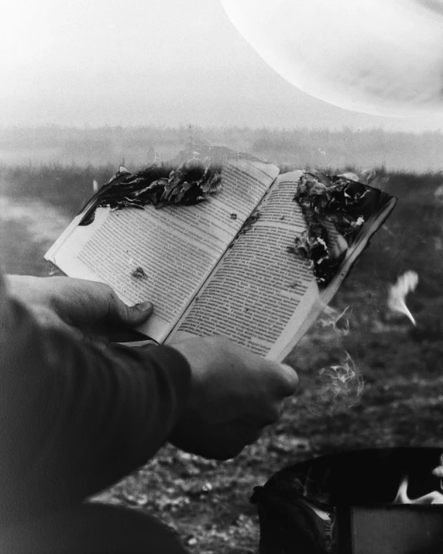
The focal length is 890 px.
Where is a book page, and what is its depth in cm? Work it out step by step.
Location: (164, 245)
Edges: (69, 275), (278, 170)
Size in the image = sqrt((278 - 69)^2 + (275 - 170)^2) = 234 px
Real size ≈ 17.5 cm
Distance = focal length * real size / size in the image = 890 * 17.5 / 234 = 66.6 cm
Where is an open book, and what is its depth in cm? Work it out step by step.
Location: (228, 251)
Edges: (54, 263), (367, 242)
Size in the image = sqrt((367 - 54)^2 + (263 - 242)^2) = 314 px
Real size ≈ 23.3 cm
Distance = focal length * real size / size in the image = 890 * 23.3 / 314 = 66.0 cm
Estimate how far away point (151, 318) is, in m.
0.657
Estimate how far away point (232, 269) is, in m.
0.657
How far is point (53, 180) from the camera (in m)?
0.683
